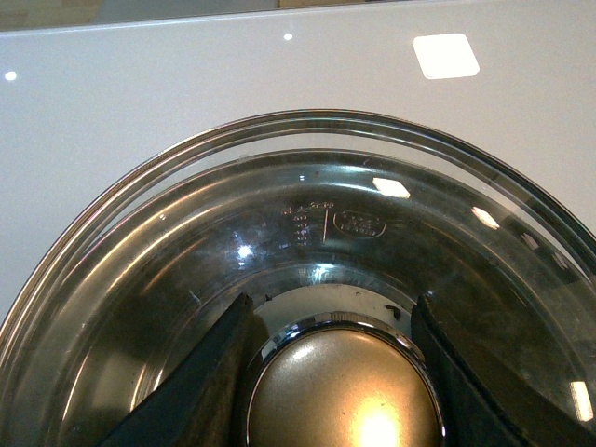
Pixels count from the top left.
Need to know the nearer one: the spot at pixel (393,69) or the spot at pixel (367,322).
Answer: The spot at pixel (367,322)
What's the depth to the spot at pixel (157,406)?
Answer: 6.2 centimetres
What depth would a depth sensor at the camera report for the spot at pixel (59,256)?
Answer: 15.0 centimetres
